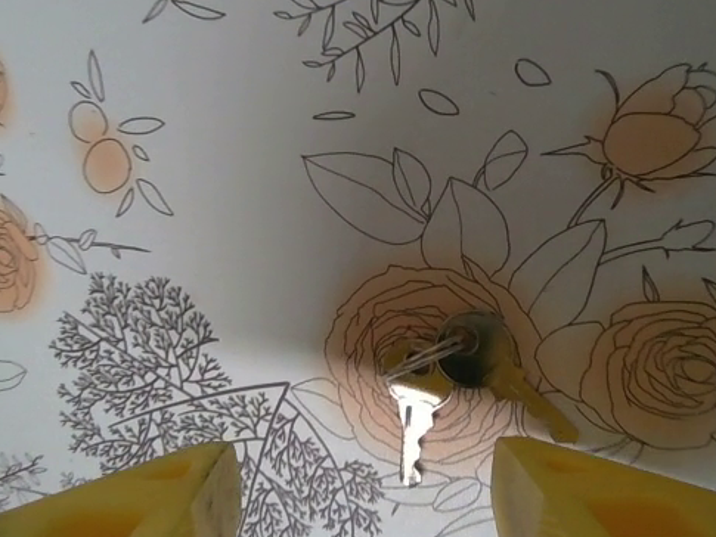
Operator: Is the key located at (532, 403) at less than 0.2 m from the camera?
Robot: yes
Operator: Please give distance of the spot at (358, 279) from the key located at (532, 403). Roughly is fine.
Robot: 0.04 m
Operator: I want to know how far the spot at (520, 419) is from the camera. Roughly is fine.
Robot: 0.10 m
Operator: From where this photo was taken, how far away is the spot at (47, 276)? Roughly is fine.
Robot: 0.13 m
